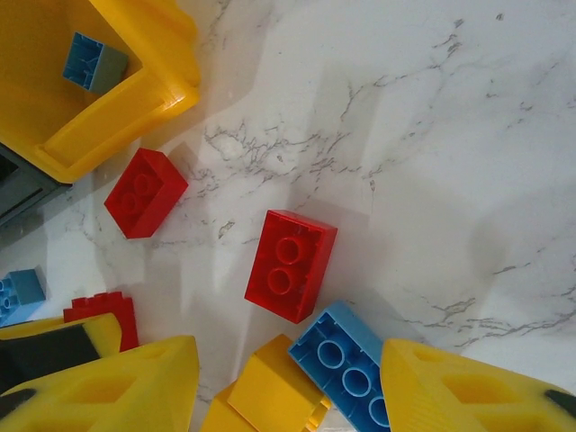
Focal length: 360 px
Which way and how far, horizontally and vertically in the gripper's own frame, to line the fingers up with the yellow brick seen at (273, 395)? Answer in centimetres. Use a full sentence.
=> The in-plane displacement from the gripper axis to the yellow brick seen at (273, 395) amounts to 0.8 centimetres left and 7.4 centimetres down.
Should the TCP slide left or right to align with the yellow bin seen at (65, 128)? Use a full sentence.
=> Horizontally, the yellow bin seen at (65, 128) is offset from the gripper to the left.
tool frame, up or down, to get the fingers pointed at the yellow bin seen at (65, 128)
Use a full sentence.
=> For pointing at the yellow bin seen at (65, 128), the required vertical shift in the tool frame is up.
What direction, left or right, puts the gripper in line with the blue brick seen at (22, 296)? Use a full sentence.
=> From the hand's current position, the blue brick seen at (22, 296) is to the left.
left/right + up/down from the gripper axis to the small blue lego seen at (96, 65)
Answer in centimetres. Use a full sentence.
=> Aligning the claw with the small blue lego seen at (96, 65) in the tool frame takes 12.4 centimetres left and 6.8 centimetres up.
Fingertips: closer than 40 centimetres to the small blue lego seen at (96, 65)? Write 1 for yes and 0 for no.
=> 1
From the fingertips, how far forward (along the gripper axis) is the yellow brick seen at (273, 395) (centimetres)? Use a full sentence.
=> The remaining forward travel before the fingers are even with the yellow brick seen at (273, 395) is 4.7 centimetres.
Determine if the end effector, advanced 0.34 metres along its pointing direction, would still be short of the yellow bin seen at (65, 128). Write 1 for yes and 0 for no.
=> 0
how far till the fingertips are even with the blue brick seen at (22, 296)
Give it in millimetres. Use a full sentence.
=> Measured along the approach axis, the fingertips are short of the blue brick seen at (22, 296) by 163 millimetres.
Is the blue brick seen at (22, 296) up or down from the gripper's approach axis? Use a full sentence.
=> For pointing at the blue brick seen at (22, 296), the required vertical shift in the tool frame is down.
